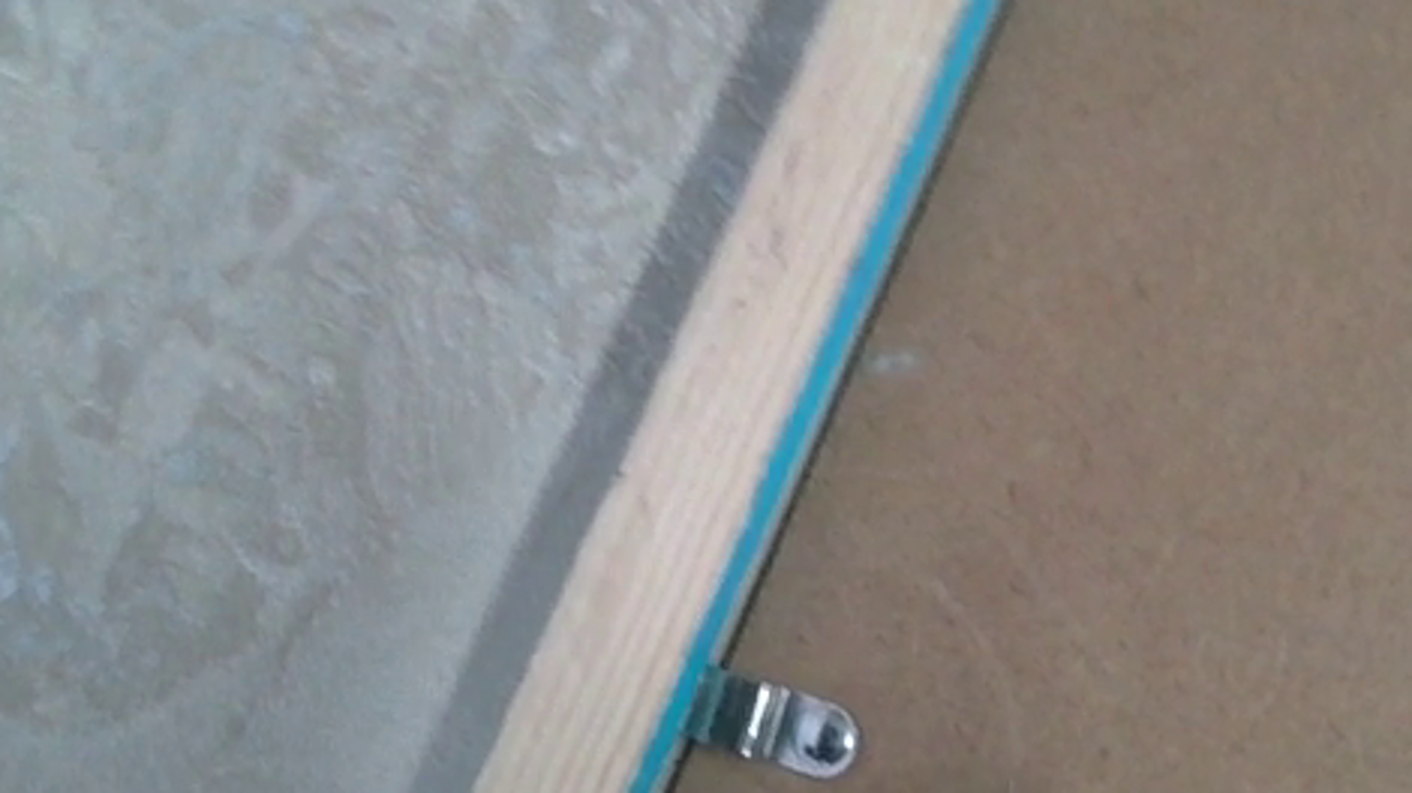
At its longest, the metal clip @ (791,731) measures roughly 18 mm.
